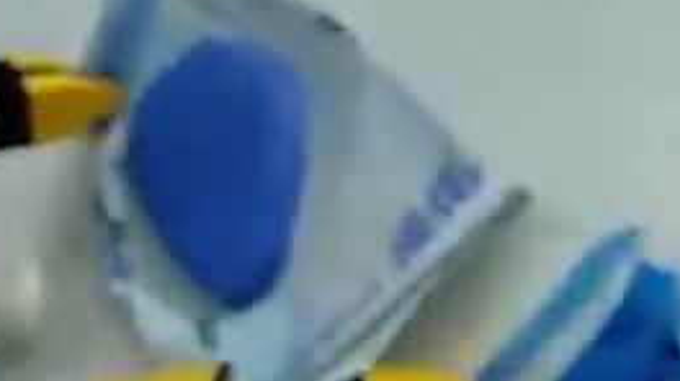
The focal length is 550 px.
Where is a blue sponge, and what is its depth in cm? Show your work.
Position in the image: (215, 137)
Endpoints: (196, 283), (234, 39)
Size in pixels = √((234 − 196)² + (283 − 39)²) = 247 px
Physical size ≈ 8.5 cm
Depth = focal length × physical size / size in pixels = 550 × 8.5 / 247 = 18.9 cm
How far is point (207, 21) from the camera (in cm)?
21.1
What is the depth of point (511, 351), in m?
0.103
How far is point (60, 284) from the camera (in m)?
0.259
